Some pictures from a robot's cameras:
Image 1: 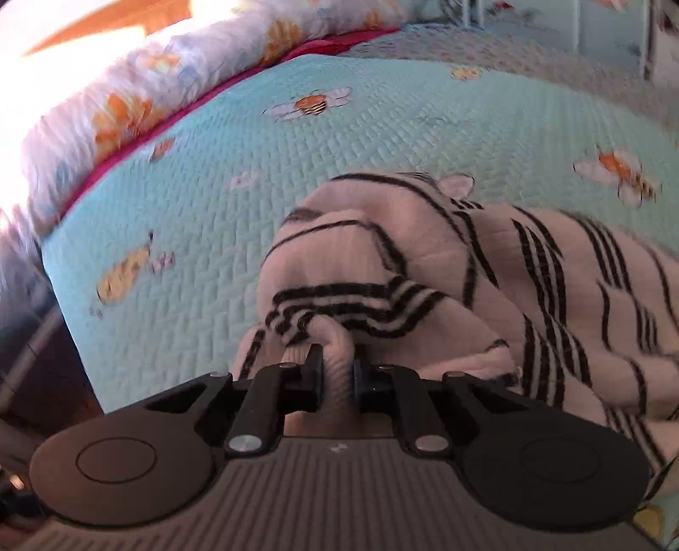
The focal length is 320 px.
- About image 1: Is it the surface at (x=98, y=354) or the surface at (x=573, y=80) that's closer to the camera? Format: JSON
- {"result": "surface at (x=98, y=354)"}
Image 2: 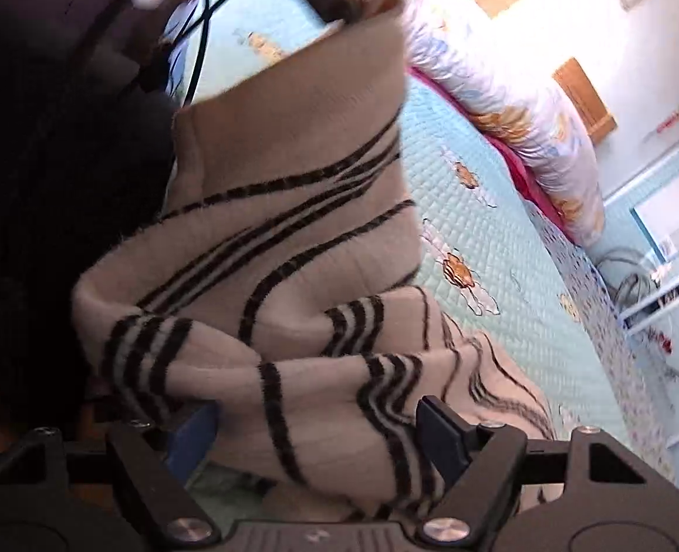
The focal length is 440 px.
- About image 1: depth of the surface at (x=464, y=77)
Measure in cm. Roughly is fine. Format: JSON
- {"result_cm": 60}
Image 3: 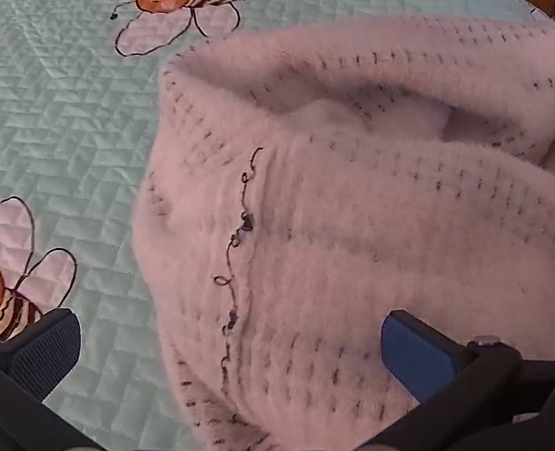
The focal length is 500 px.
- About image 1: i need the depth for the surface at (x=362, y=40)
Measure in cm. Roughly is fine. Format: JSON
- {"result_cm": 99}
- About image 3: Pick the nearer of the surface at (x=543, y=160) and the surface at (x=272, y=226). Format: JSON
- {"result": "surface at (x=272, y=226)"}
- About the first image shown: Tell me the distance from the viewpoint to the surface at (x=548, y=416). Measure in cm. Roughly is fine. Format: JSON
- {"result_cm": 6}
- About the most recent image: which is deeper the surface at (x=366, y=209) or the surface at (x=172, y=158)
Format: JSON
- {"result": "surface at (x=172, y=158)"}
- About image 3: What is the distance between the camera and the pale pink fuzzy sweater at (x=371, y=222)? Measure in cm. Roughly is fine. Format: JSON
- {"result_cm": 16}
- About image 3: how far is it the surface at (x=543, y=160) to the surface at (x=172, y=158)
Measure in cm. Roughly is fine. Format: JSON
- {"result_cm": 18}
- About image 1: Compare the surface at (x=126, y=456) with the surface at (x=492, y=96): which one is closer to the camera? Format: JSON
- {"result": "surface at (x=126, y=456)"}
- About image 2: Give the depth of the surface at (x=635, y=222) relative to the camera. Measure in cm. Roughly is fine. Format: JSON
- {"result_cm": 218}
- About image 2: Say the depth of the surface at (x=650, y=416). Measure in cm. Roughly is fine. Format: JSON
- {"result_cm": 112}
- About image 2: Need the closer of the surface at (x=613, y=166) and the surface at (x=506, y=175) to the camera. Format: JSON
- {"result": "surface at (x=506, y=175)"}
